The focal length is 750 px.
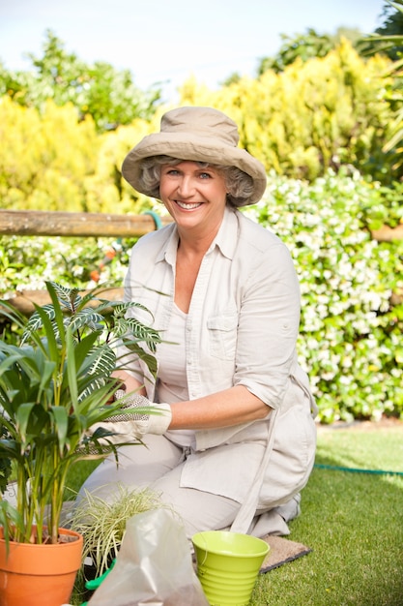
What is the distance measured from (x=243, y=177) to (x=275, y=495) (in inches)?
43.4

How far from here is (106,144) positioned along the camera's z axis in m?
8.19

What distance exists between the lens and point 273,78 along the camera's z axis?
8922 millimetres

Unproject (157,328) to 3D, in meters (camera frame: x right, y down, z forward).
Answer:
(-0.16, 0.09, 2.66)

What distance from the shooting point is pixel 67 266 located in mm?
4824

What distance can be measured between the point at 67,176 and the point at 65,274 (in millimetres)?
3936

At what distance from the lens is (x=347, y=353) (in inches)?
196

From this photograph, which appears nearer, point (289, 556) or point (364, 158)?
point (289, 556)

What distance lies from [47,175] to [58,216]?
166 inches

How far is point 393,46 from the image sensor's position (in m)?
6.36

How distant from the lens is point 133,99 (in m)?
14.3

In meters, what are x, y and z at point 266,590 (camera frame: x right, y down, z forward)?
(0.19, 0.85, 2.23)

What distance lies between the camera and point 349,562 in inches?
95.8

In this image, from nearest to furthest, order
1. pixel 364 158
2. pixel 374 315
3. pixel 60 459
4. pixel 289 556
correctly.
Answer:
1. pixel 60 459
2. pixel 289 556
3. pixel 374 315
4. pixel 364 158

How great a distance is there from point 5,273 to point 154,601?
316cm

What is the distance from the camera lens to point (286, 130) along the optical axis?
8586 mm

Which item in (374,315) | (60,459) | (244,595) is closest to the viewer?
(60,459)

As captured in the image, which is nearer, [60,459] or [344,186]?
[60,459]

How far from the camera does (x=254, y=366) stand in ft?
7.96

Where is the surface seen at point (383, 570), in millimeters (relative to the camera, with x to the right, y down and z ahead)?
(568, 835, 2350)

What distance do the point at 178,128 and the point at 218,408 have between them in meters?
0.93

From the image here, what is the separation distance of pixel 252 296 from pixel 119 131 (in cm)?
610

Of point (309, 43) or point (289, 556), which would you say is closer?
point (289, 556)
